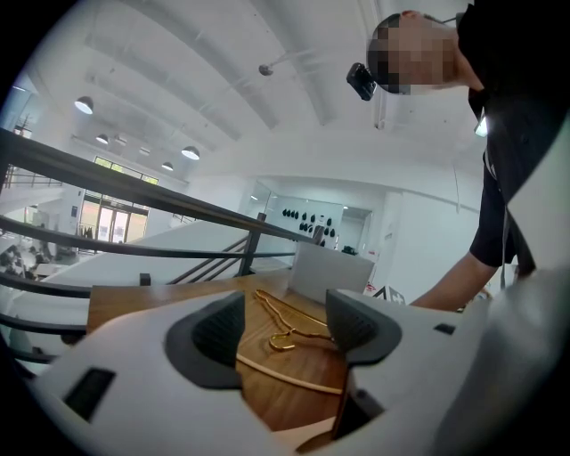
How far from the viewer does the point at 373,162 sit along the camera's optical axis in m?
1.950

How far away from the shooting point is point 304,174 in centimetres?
254.9

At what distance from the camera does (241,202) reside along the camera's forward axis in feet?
12.092

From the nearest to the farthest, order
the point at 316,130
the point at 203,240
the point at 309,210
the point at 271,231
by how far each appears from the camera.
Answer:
the point at 271,231, the point at 203,240, the point at 316,130, the point at 309,210

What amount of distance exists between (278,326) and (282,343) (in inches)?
2.56

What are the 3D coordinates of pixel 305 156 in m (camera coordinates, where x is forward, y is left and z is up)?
(2.613, -0.433, 1.438)

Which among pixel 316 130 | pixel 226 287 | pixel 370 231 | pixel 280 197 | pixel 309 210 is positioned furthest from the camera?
pixel 280 197

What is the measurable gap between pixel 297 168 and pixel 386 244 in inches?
91.71

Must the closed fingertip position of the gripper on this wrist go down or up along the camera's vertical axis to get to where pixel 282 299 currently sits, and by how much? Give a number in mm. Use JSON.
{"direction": "down", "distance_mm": 243}

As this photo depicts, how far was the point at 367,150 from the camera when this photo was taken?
2.030m

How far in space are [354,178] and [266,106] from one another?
2.628m

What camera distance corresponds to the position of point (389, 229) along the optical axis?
87.29 inches

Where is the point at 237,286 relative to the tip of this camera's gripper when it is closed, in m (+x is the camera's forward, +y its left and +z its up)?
(0.381, 0.200, -0.194)

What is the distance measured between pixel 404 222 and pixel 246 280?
2.271 meters

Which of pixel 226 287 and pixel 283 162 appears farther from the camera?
pixel 283 162

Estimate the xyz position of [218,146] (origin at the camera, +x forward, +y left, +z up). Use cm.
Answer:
(442.8, 257.0, 302.5)

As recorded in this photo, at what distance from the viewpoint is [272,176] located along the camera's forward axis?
300.2cm

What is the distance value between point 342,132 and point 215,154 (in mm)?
4490

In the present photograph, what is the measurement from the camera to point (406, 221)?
63.70 inches

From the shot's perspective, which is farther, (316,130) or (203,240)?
(316,130)

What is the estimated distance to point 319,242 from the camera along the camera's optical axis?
228.8cm

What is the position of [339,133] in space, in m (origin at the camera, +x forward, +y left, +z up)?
(2.340, -1.127, 1.897)

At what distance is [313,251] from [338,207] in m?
3.842

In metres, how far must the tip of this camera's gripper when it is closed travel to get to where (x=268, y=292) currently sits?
0.472

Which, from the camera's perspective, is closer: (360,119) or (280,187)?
(360,119)

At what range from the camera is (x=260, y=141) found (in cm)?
339.1

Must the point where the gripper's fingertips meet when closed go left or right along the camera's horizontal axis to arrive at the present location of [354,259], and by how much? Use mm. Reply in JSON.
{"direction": "right", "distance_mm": 266}
